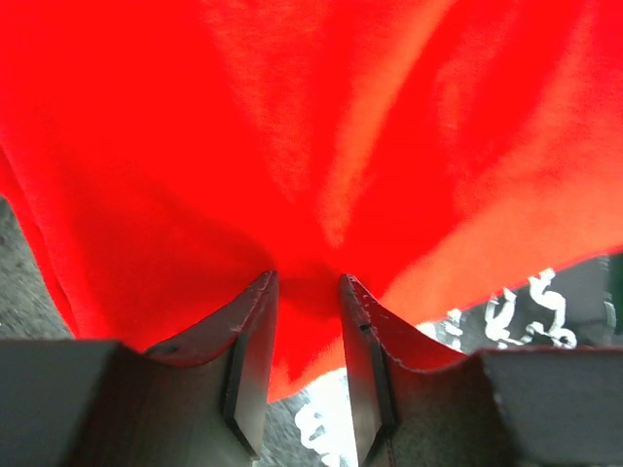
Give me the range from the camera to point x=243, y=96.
Roughly 135 millimeters.
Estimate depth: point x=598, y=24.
Roughly 156 millimeters.
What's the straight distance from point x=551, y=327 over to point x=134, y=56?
Roughly 290 millimeters.
